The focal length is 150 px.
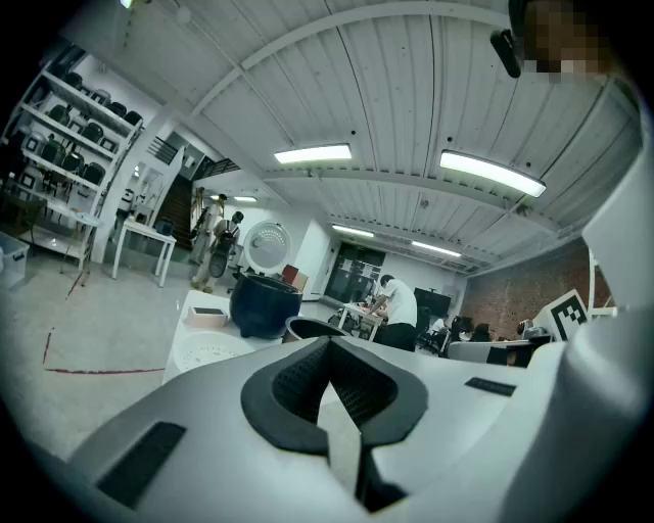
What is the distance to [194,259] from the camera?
9.244 ft

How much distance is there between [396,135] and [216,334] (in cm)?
233.6

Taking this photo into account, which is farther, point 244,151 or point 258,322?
point 244,151

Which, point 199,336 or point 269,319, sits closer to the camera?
point 199,336

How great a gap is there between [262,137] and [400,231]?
373.4 centimetres

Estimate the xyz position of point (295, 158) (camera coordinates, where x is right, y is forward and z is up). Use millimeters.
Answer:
(-460, 1942, 1456)

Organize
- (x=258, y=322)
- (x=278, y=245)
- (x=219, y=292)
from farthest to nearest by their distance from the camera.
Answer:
(x=219, y=292)
(x=278, y=245)
(x=258, y=322)

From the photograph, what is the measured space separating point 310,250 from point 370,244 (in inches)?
75.23

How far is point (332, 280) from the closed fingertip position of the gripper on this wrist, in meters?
4.976

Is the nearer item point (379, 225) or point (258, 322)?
point (258, 322)

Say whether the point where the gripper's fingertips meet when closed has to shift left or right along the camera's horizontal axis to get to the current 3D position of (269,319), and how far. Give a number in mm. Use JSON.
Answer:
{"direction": "left", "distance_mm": 216}

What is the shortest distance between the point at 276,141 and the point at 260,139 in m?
0.347

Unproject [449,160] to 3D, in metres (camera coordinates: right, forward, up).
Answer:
(1.194, 1.135, 0.992)

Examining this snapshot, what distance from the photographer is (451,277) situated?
420.4 cm

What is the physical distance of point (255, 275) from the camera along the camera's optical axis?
674 millimetres

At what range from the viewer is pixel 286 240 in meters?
0.810

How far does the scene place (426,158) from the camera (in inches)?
62.50

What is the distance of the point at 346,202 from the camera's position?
140.73 inches

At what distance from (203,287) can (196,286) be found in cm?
13.6

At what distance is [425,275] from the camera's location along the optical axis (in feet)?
14.681

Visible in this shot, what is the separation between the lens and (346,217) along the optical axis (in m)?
4.385

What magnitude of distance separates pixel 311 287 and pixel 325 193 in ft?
9.148

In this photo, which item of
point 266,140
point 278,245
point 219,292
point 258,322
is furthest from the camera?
point 219,292

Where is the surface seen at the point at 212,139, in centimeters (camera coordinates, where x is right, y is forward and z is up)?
(-212.7, 198.5, 223.4)

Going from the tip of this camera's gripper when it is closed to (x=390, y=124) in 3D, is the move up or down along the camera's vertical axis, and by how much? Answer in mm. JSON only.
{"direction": "up", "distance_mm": 1611}

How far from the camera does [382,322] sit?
2017mm

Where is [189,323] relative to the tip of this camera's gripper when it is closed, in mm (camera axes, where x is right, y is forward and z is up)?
(-464, 276, -152)
